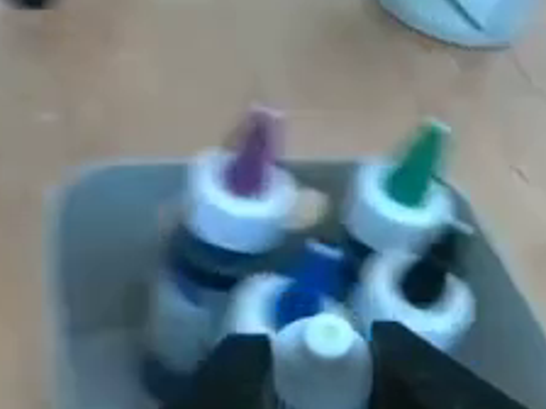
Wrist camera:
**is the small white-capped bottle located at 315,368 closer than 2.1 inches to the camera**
Nope

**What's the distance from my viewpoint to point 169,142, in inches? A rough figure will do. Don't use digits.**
Fifteen inches

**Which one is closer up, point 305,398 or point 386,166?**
Point 305,398

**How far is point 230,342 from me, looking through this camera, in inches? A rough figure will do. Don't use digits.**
Four inches

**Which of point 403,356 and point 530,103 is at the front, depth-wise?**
Point 403,356

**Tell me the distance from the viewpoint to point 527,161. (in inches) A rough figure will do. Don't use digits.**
Seventeen inches

